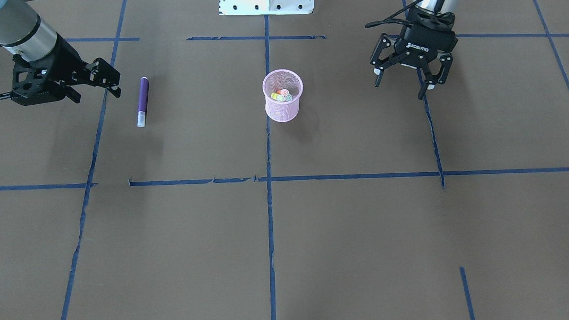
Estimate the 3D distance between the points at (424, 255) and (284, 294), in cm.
30.6
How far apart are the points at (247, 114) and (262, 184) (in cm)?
18.3
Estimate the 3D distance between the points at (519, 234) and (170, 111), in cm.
84.6
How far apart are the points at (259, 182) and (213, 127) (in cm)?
17.8
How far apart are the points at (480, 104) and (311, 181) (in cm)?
48.5
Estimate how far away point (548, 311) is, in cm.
74.9
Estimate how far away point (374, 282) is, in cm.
75.3
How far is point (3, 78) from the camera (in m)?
0.914
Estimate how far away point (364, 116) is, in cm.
91.0
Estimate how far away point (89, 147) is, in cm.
84.9
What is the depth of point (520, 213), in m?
0.822
